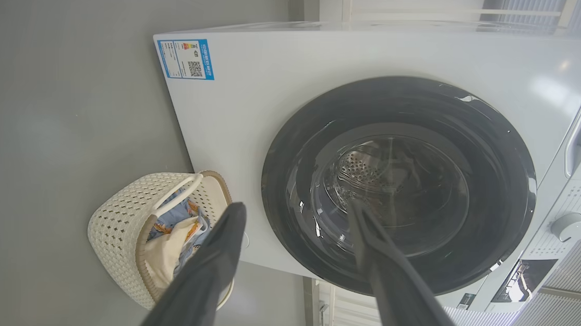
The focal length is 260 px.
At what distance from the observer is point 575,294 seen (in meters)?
1.190

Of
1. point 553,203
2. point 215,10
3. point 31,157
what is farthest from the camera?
point 215,10

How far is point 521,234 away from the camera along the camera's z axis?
0.401m

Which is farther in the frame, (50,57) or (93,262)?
(93,262)

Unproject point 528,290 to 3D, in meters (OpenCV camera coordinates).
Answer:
(0.523, 0.280, 0.502)

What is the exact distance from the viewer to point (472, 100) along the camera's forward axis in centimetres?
35.0

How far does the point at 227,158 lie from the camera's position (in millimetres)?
557

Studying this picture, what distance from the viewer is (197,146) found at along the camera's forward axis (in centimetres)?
56.5

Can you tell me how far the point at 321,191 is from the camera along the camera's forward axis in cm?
56.5

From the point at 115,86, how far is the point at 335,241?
0.515m

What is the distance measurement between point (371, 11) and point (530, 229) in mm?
950

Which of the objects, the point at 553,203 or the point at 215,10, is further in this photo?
the point at 215,10

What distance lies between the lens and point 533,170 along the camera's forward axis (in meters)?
0.364

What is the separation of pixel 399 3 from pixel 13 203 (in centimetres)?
124.4

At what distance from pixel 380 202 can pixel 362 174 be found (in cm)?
7.9

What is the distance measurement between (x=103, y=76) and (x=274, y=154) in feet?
0.988

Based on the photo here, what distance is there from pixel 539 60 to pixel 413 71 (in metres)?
0.162

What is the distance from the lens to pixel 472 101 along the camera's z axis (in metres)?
0.350

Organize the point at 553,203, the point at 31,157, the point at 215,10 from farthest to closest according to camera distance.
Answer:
the point at 215,10
the point at 553,203
the point at 31,157

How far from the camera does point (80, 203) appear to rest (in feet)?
1.317

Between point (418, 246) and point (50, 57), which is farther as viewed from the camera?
point (418, 246)

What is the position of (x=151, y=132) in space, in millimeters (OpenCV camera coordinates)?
(-275, -60, 526)

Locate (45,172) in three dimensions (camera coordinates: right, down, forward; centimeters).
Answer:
(-33.5, 1.3, 35.6)
